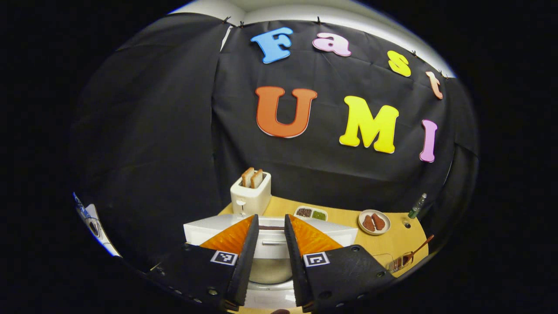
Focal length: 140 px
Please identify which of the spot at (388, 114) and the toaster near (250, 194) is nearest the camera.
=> Should be the toaster near (250, 194).
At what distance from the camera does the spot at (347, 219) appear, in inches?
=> The depth is 21.0 inches.
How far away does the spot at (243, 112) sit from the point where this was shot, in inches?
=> It's roughly 26.8 inches from the lens.
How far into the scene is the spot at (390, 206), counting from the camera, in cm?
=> Approximately 64.6 centimetres.
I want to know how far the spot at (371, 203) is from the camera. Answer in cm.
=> I'd say 67.9 centimetres.
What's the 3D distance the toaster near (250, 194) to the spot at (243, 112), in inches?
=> ~19.1 inches
